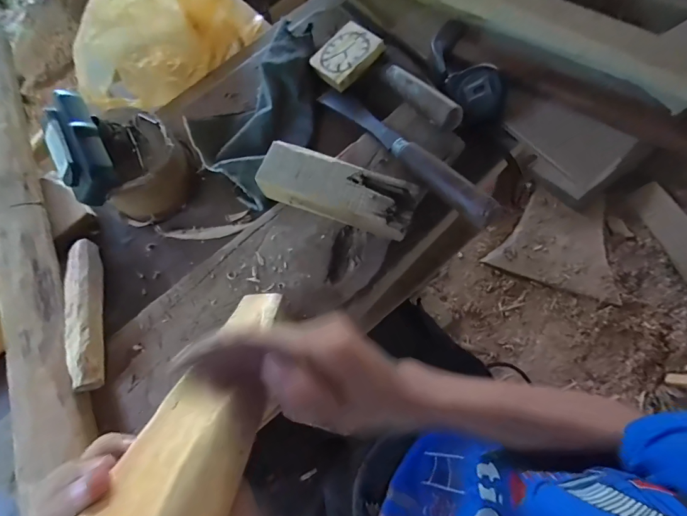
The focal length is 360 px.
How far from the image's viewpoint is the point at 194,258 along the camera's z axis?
1.303ft

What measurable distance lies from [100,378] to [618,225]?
138.2 centimetres

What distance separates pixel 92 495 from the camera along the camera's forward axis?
0.13 meters

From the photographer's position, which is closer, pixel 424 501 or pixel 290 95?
pixel 424 501

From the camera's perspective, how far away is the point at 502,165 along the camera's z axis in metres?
0.42

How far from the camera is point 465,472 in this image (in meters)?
0.30

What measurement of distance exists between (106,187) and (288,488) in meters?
0.41

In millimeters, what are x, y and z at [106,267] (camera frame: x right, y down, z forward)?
(-261, 10, 390)

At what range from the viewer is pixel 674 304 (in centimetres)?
104.8

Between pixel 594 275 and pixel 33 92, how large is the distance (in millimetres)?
2362

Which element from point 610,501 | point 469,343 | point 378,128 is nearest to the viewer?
point 610,501

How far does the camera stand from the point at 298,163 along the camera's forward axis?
0.35m

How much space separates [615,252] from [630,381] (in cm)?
36.9

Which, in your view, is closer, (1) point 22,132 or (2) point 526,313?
(1) point 22,132

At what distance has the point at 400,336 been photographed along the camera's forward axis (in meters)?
0.55

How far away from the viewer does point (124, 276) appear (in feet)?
1.28

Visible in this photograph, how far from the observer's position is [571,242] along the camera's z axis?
3.604 feet

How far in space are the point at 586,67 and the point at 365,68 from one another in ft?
0.83

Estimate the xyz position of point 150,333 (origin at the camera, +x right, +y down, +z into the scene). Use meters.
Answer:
(-0.190, 0.074, 0.349)

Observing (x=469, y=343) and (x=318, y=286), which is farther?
(x=469, y=343)

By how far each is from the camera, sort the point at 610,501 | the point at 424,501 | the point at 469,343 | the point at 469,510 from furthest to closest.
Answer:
the point at 469,343, the point at 424,501, the point at 469,510, the point at 610,501

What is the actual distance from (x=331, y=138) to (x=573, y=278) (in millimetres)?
979

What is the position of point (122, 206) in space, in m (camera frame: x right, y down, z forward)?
(-0.242, -0.057, 0.391)
